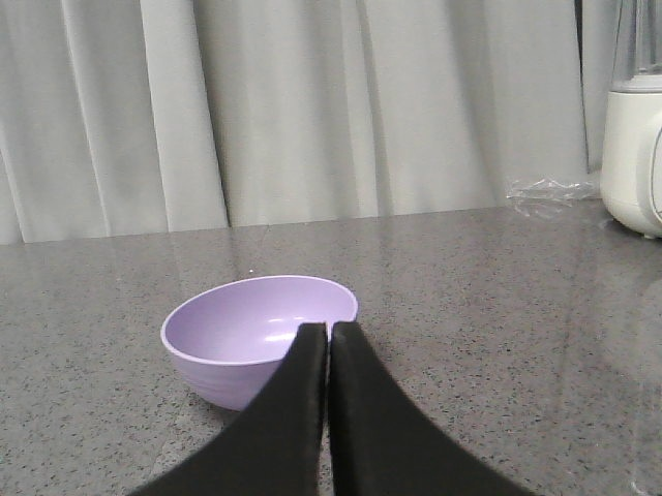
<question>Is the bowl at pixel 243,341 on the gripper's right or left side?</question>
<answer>left</answer>
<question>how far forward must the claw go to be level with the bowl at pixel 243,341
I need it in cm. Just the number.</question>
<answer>23.7</answer>
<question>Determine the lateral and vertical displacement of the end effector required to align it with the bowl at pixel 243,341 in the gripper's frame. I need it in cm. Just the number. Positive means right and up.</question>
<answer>[-6.3, -14.7]</answer>
